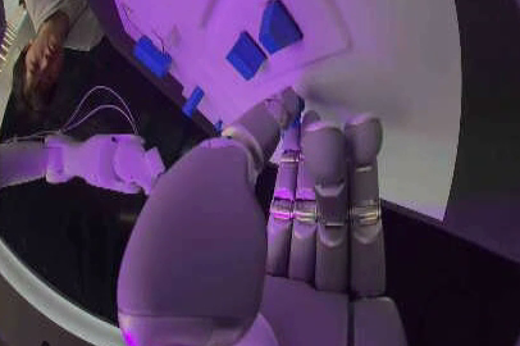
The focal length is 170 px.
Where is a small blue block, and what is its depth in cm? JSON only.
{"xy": [246, 55], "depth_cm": 10.2}
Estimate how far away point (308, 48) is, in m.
0.08
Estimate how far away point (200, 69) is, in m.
0.20
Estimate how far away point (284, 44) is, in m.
0.08
